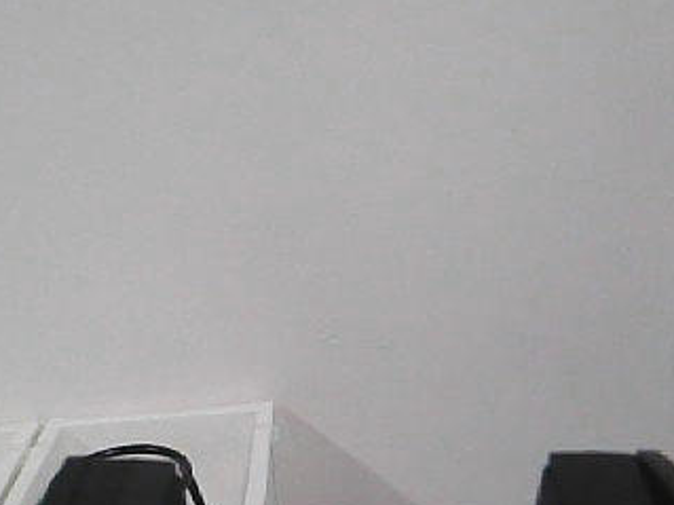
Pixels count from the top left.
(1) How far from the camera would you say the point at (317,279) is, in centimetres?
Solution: 69.9 cm or so.
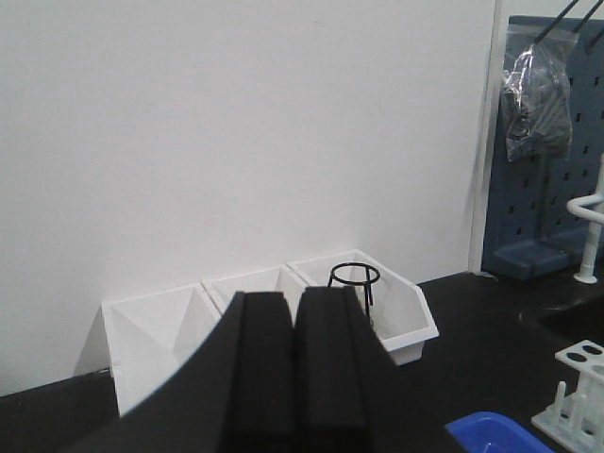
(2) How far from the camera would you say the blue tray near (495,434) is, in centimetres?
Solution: 58.3 cm or so.
